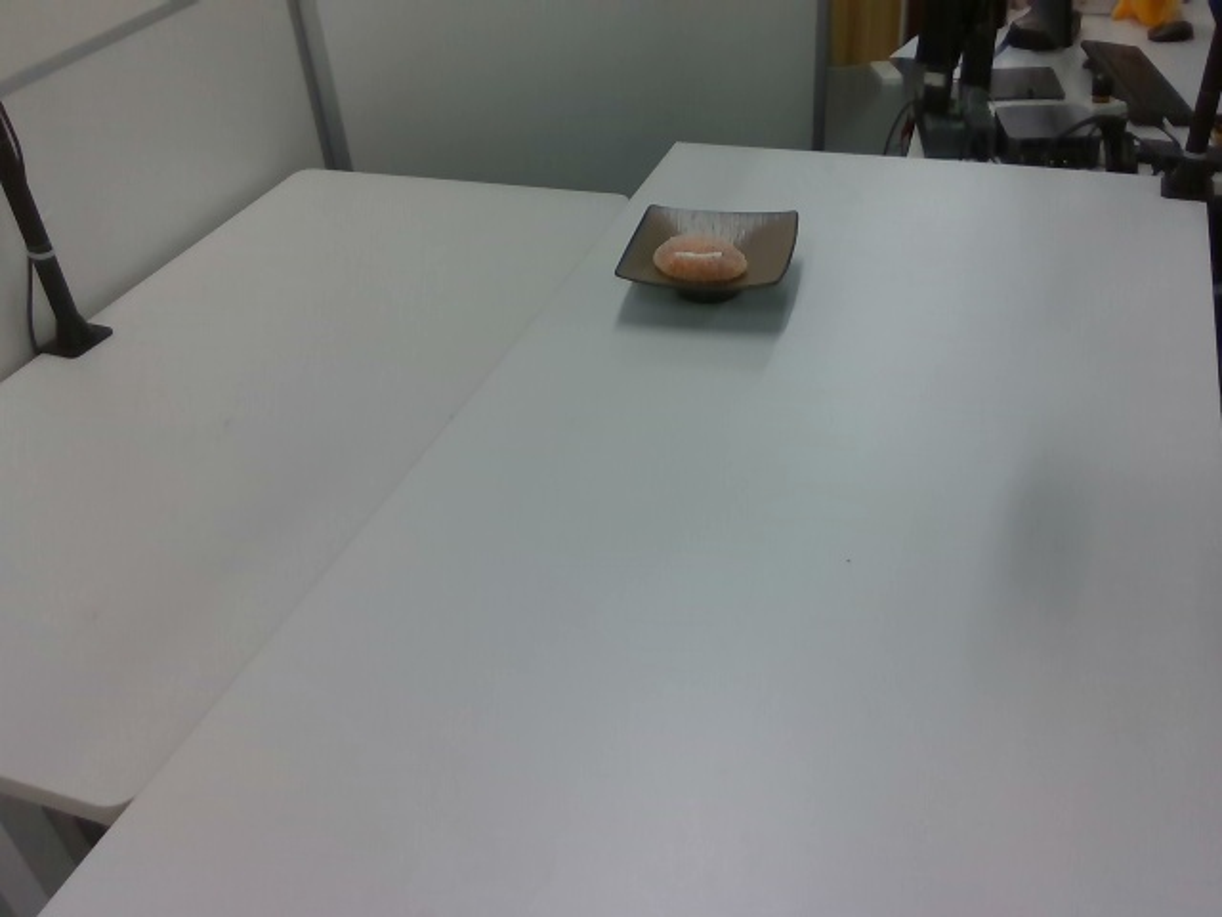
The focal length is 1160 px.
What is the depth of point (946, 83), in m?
0.981
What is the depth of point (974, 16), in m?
0.962
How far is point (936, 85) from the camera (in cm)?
98.1
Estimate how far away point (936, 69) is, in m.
0.958
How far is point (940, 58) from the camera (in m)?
0.952
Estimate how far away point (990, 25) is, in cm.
101.6
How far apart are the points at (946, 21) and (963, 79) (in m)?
0.139
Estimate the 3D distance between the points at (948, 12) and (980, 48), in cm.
12.6
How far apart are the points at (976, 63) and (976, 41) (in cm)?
2.0
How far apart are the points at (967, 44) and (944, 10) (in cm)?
4.7
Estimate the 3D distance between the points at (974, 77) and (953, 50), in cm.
10.4
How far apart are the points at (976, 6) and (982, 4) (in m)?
0.005
